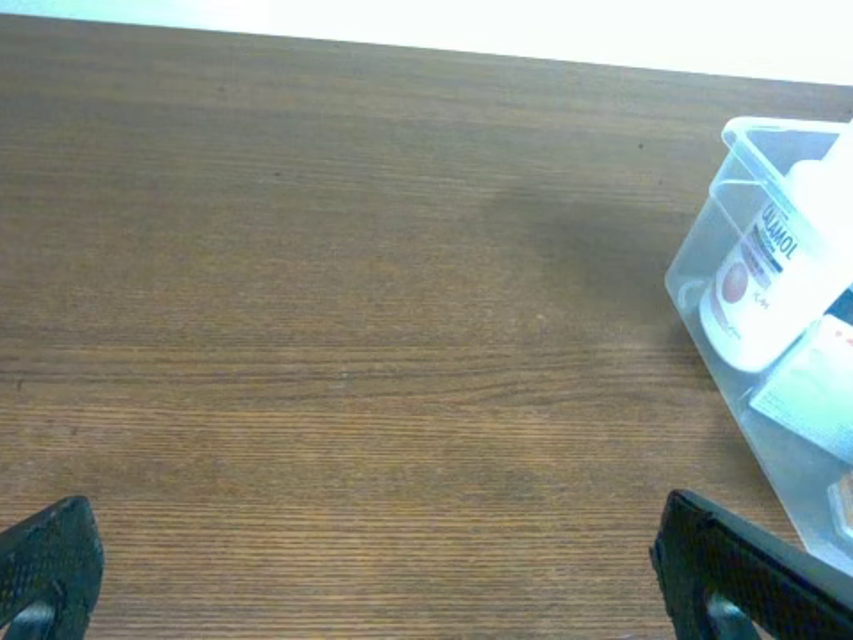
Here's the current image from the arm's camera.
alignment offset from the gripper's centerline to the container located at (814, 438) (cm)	right by 18; down by 7
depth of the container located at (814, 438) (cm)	23
